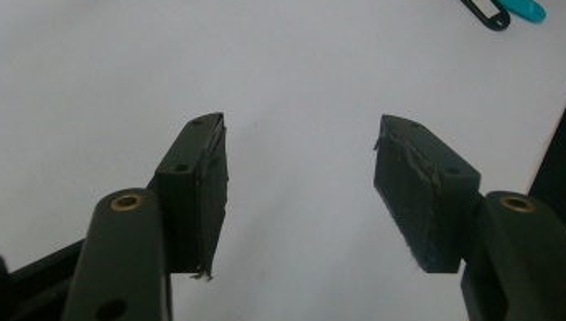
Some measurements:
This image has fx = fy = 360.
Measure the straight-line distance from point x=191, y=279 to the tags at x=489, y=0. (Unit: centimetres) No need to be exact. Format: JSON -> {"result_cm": 27}
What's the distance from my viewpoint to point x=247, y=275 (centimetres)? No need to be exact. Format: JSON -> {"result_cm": 16}
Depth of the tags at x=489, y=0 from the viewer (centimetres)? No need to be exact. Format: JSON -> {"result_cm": 25}
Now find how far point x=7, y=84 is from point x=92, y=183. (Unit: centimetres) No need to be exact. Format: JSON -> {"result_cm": 7}
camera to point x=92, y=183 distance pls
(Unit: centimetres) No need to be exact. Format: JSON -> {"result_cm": 16}
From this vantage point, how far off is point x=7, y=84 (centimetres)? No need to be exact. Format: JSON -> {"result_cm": 17}
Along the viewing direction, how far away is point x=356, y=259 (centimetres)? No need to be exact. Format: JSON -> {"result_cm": 17}
